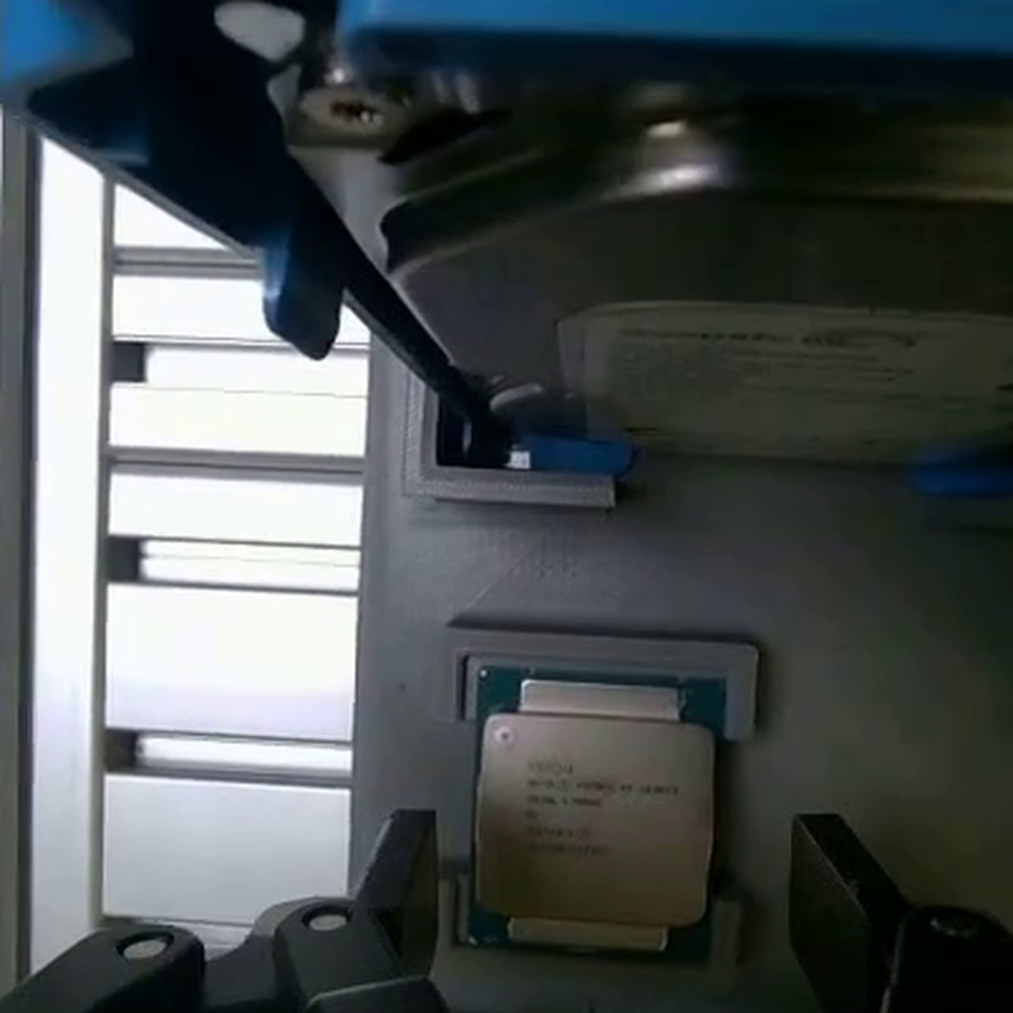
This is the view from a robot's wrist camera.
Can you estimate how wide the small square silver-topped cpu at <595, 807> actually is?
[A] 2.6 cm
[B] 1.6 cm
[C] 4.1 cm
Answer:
[C] 4.1 cm
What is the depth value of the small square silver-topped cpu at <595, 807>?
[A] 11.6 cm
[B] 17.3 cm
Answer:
[B] 17.3 cm
